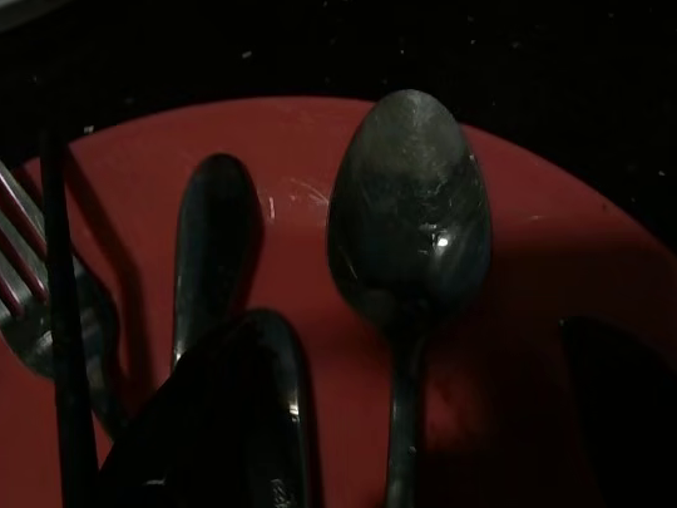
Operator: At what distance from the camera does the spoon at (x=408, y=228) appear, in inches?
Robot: 4.5
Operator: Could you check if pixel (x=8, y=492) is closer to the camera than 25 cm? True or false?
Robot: true
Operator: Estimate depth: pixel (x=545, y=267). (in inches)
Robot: 4.5
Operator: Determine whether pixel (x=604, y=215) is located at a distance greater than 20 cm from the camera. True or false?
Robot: false
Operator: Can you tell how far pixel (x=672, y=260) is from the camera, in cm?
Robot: 10.9
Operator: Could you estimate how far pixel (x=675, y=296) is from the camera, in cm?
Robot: 10.6
